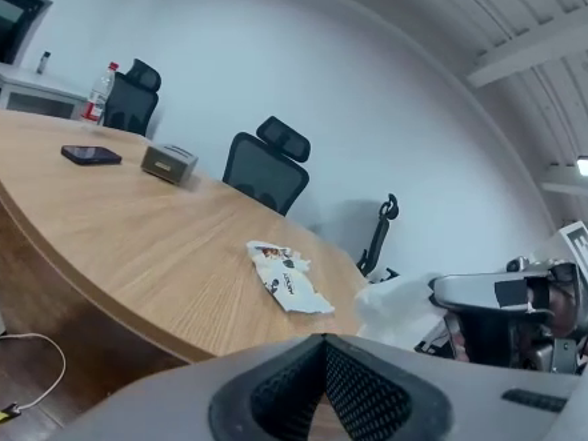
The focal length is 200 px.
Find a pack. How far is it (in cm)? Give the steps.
Position in the image: (286, 276)
Edges: (266, 290), (309, 267)
Size in pixels = √((309 - 266)² + (290 - 267)²) = 49 px
Actual size ≈ 8.2 cm
Depth = focal length × actual size / size in pixels = 200 × 8.2 / 49 = 33.5 cm
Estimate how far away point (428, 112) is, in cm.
158.6
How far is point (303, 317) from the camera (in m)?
0.297
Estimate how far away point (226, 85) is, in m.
1.359
